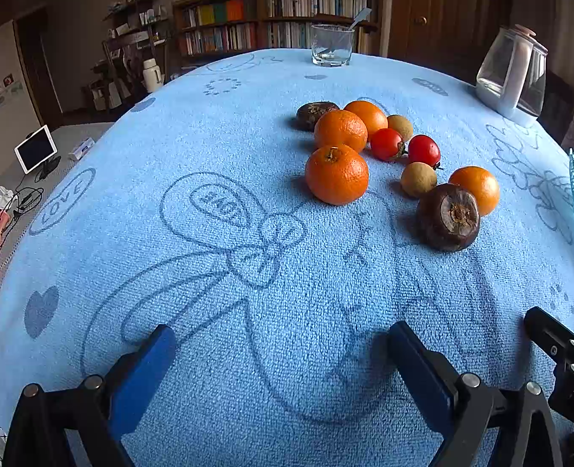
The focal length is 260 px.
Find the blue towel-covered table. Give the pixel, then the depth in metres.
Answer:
(215, 269), 0.127 metres

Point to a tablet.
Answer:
[35,148]

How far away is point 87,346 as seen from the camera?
3.64 inches

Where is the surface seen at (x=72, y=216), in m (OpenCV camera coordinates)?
(-0.161, -0.016, 0.147)

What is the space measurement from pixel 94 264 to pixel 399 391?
0.567ft

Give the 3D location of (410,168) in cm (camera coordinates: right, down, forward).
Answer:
(8.4, -4.5, 15.9)

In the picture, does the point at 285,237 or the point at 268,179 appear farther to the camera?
the point at 268,179

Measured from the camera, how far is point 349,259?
0.132 metres

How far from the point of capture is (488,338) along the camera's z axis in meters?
0.096

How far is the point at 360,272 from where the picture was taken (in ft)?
0.415

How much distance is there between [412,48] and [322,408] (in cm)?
201.2

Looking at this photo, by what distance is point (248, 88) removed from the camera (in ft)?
0.939

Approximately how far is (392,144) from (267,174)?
0.099 meters

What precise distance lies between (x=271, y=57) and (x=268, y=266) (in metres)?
0.448

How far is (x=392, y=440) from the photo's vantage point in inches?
2.88

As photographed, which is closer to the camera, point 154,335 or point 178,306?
point 154,335

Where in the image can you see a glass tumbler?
(331, 46)

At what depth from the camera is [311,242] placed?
139mm

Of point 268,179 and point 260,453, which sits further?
point 268,179

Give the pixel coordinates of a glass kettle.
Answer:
[511, 75]

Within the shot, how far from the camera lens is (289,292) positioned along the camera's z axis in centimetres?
11.9
